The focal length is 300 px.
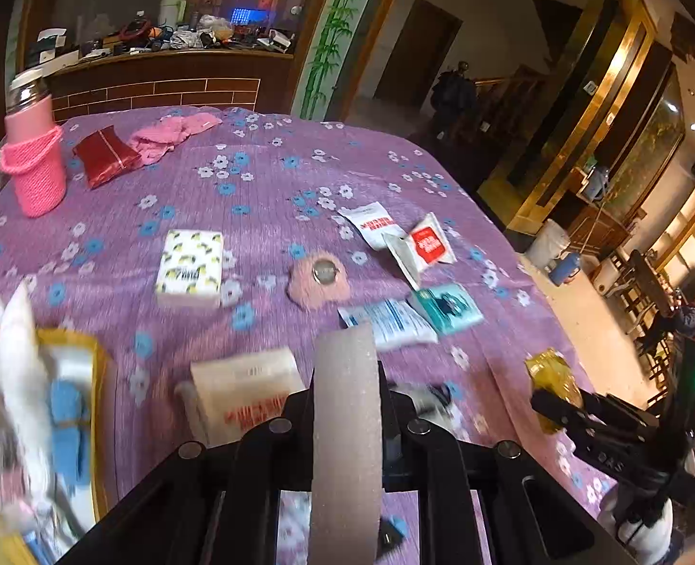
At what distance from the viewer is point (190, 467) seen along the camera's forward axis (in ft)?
0.196

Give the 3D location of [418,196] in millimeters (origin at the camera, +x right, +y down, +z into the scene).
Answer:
(124, -150, 490)

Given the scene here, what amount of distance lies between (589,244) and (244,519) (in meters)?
4.017

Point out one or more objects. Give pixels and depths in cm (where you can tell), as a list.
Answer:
- metal disc (319,279): 25.6 cm
- yellow bag (557,380): 18.5 cm
- pink bottle (33,162)
- lemon-print tissue pack (189,267): 21.6 cm
- pink cloth (173,133): 34.8 cm
- red pouch (106,154)

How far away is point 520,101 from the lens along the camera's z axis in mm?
2476

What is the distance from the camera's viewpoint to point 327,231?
0.335 meters

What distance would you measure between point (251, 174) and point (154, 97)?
82.2cm

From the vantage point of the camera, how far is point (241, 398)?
17.5 centimetres

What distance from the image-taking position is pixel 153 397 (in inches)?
6.37

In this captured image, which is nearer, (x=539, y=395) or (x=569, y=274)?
(x=539, y=395)

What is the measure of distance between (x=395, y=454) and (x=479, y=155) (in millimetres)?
3102

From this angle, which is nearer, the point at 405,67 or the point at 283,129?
the point at 283,129

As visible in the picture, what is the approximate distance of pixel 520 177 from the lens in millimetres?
1803

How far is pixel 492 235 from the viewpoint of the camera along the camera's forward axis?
19.06 inches

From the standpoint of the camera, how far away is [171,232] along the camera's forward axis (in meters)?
0.233

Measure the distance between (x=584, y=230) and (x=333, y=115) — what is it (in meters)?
2.486

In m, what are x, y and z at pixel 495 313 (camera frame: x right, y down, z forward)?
(0.191, 0.038, 0.345)

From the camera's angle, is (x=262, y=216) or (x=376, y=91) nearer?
(x=262, y=216)
